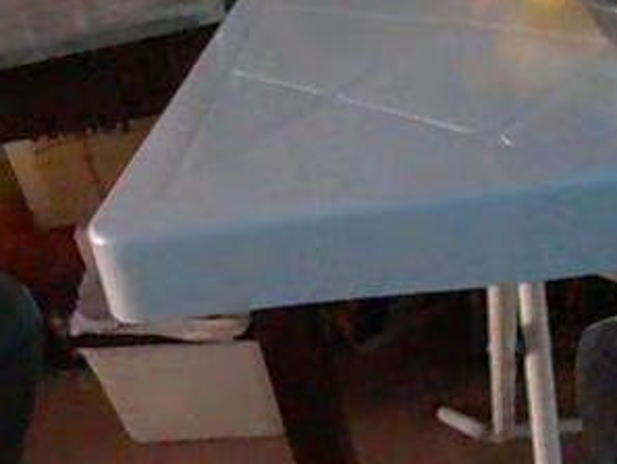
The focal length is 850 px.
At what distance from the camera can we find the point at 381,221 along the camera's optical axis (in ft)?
1.020

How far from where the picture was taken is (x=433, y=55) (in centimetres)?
44.4

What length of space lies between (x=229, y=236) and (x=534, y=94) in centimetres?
14.8

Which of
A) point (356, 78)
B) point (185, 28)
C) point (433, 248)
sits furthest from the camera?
point (185, 28)

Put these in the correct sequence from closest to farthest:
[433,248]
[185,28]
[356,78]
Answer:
[433,248], [356,78], [185,28]

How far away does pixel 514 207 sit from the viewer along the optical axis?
0.994 feet

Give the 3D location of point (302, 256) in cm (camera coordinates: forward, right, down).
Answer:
(32.3, -0.3, 1.0)

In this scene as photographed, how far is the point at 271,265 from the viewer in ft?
1.070

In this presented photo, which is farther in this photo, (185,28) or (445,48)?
(185,28)

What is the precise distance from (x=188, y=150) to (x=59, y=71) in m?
0.423

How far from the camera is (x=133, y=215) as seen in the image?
347 mm

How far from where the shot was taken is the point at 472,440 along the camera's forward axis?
1172 mm

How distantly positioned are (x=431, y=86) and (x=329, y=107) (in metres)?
0.048

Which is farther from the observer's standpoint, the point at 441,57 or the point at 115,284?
the point at 441,57

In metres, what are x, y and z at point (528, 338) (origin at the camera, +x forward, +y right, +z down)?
(0.810, 0.207, 0.100)

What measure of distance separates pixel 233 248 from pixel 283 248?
2.0cm

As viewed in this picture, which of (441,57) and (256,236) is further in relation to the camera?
(441,57)

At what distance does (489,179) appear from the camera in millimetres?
310

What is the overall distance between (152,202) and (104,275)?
36mm

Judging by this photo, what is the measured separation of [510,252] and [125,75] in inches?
21.06

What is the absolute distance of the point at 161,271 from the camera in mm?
335

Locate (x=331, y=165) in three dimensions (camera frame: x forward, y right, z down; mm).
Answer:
(349, 9, -27)

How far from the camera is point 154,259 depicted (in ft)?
1.094
